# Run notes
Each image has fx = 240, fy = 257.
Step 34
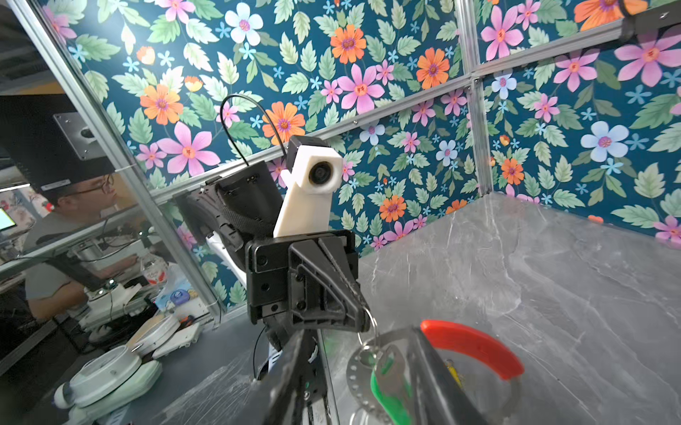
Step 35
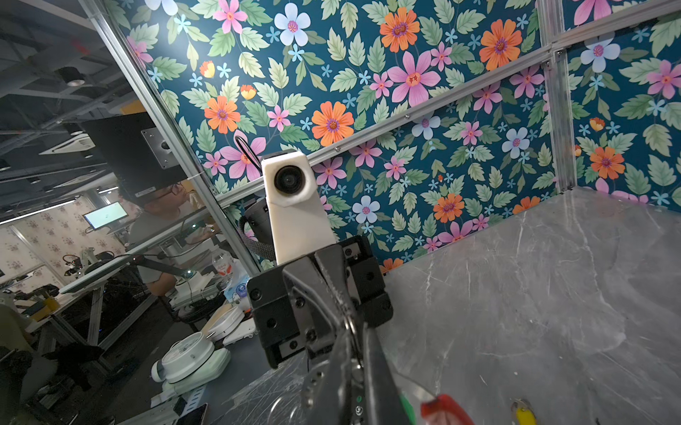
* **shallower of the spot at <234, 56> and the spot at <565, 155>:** the spot at <234, 56>
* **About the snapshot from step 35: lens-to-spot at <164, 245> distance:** 0.726 metres
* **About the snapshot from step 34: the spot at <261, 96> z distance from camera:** 0.656 metres
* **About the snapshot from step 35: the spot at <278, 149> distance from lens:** 0.677 metres
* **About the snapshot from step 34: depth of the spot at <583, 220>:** 0.608 metres
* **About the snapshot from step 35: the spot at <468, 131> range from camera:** 0.724 metres
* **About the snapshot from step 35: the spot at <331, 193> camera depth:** 0.736 metres
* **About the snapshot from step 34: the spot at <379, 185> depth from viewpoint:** 0.830 metres
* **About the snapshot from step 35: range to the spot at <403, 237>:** 0.801 metres
